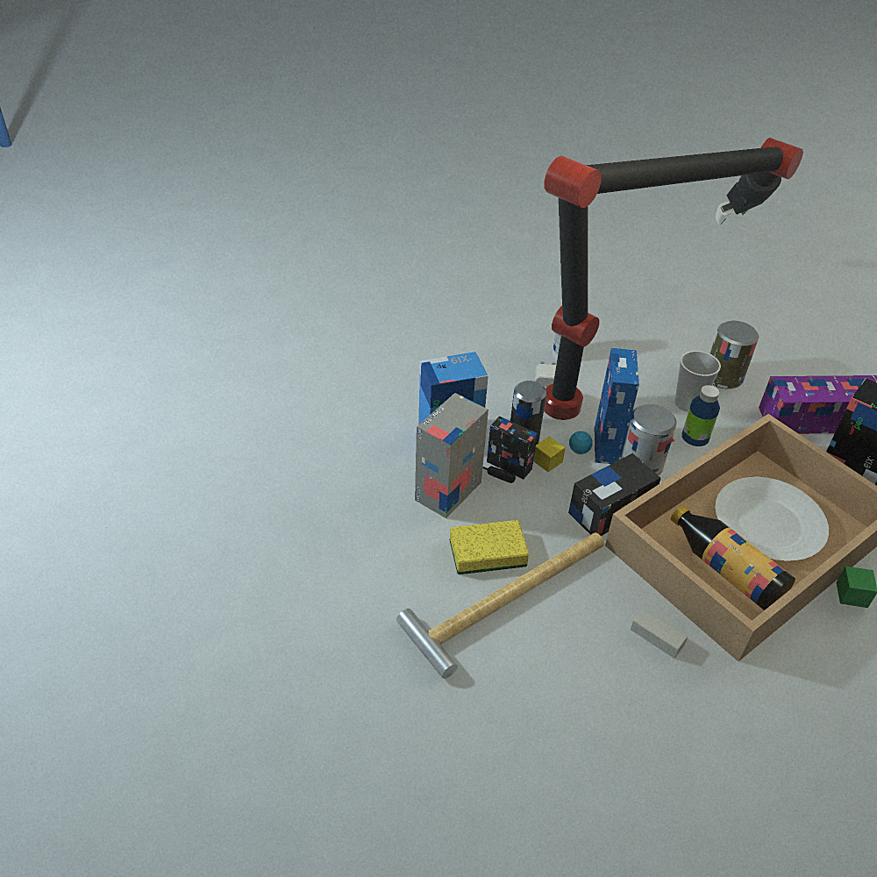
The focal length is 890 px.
From where the picture was taken, the hammer seen at (488,606) is about four feet away.
As far as I can tell, the block seen at (659,633) is four feet from the camera.
From where the picture was taken, pixel (731,470) is about five feet away.
